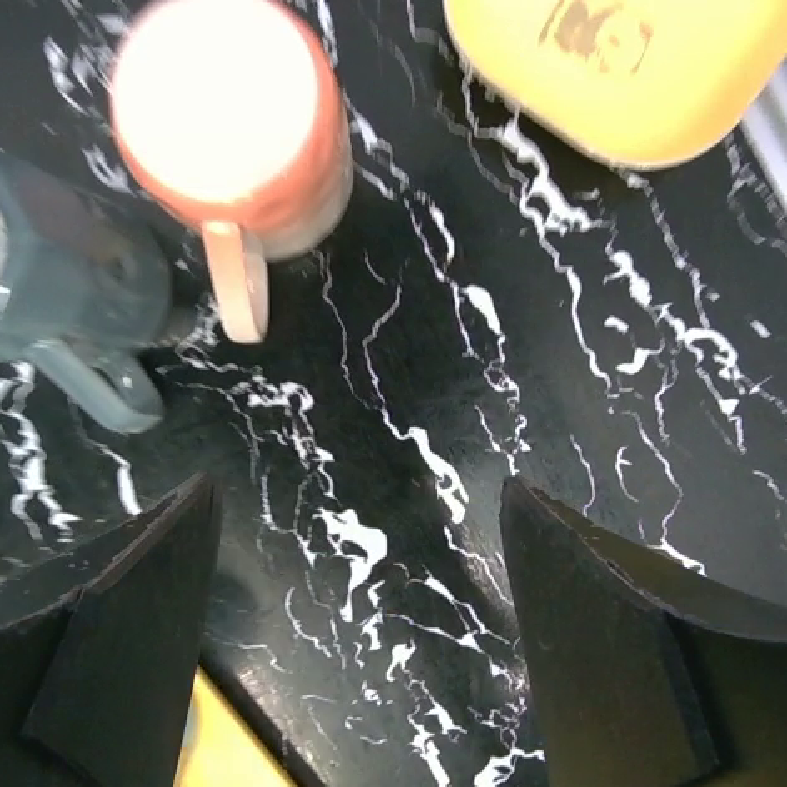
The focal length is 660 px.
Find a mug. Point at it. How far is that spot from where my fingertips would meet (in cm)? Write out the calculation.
Where the fingertips would meet: at (359, 492), depth ≈ 14.9 cm
Mug: at (247, 157), depth ≈ 22.7 cm
Ahead = object depth − fingertip depth = 22.7 − 14.9 = 7.8 cm
Right of the fingertips ≈ -4.0 cm
Down from the fingertips ≈ -10.7 cm
Total distance = √(ahead² + right² + down²) = √(7.8² + (-4.0)² + (-10.7)²) = 13.8 cm
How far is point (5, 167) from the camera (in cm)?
21.4
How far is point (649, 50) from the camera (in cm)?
30.1
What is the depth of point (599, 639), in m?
0.09
